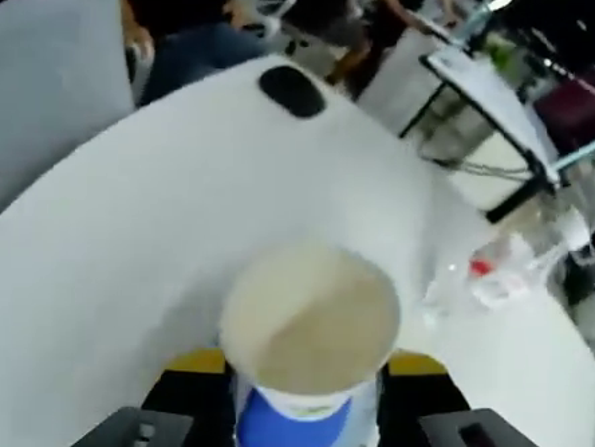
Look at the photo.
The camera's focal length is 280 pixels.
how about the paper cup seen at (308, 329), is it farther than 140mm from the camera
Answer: No
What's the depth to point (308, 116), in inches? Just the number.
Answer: 13.5
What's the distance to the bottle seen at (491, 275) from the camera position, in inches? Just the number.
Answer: 7.7
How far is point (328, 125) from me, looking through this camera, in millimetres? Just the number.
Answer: 357
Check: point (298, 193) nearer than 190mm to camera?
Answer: No
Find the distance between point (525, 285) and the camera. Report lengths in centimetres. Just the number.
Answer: 17.6
